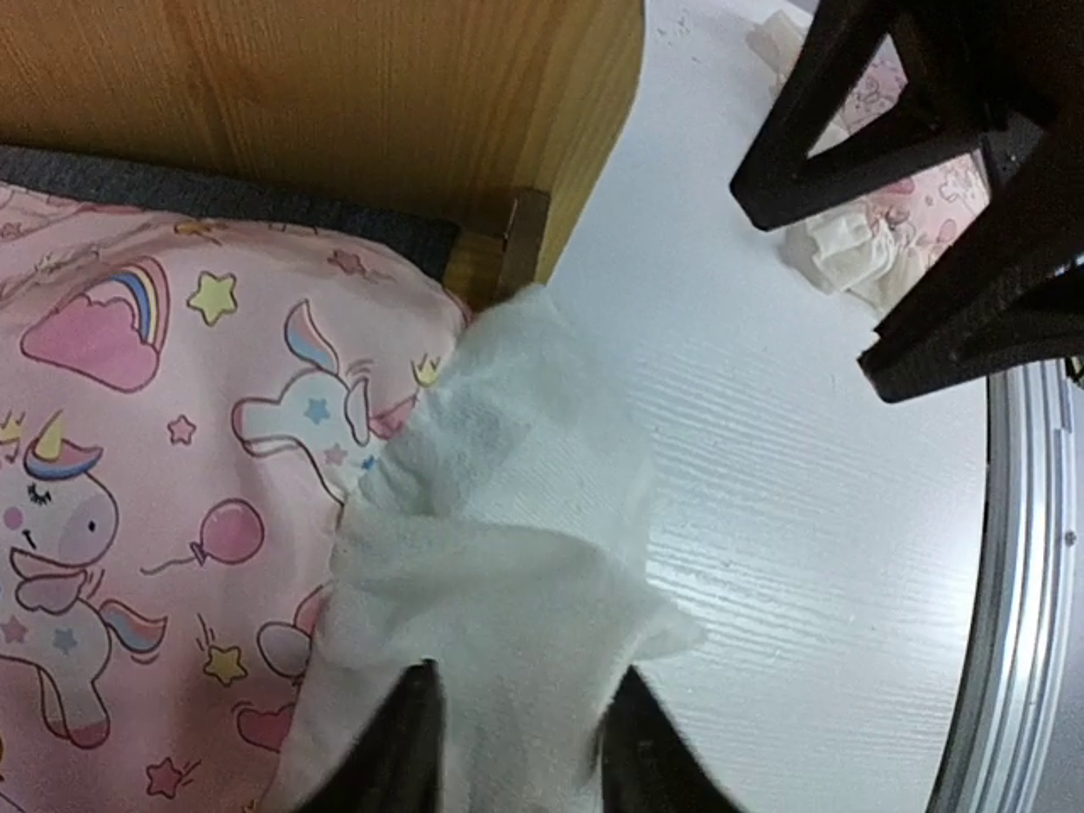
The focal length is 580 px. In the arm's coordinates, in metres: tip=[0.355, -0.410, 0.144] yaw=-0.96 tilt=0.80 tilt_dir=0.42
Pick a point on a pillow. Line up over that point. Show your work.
Pillow: at (847, 246)
Where the gripper would land: (523, 694)
Gap right in the image: about 0.206 m
Gap up in the image: about 0.195 m
Image right, in the arm's axes = (cos(yaw), sin(yaw)) = (cos(-0.96), sin(-0.96)) = (0.574, -0.819)
Image up, in the arm's axes = (-sin(yaw), cos(yaw)) = (0.819, 0.574)
Move = gap right * image right + gap up * image up = 0.206 * (0.574, -0.819) + 0.195 * (0.819, 0.574) = (0.278, -0.057) m
Goal = tip + move = (0.355, -0.410) + (0.278, -0.057) = (0.633, -0.467) m
Length of the move = sqrt(0.278^2 + (-0.057)^2) = 0.284 m
Already lined up (within 0.02 m)? 0.284 >= 0.02, so no
